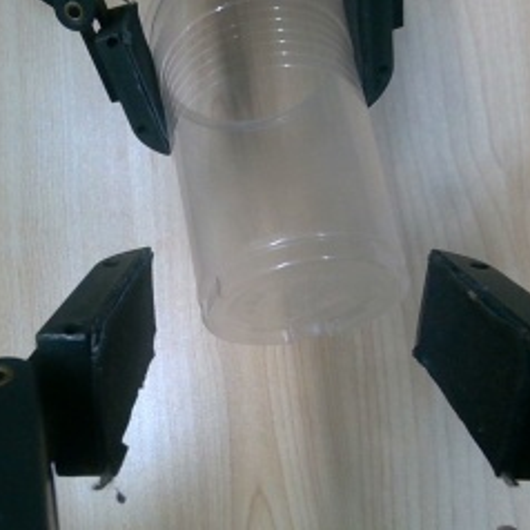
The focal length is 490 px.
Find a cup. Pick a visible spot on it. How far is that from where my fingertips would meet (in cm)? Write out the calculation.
Where the fingertips would meet: at (277, 290), depth ≈ 11.2 cm
Cup: at (281, 177), depth ≈ 10.7 cm
Ahead = object depth - fingertip depth = 10.7 - 11.2 = -0.5 cm
Right of the fingertips ≈ 0.0 cm
Down from the fingertips ≈ -2.5 cm
Straight-line distance = √(ahead² + right² + down²) = √((-0.5)² + 0.0² + (-2.5)²) = 2.5 cm
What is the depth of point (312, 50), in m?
0.12
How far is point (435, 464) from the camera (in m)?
0.22
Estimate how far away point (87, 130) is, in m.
0.24
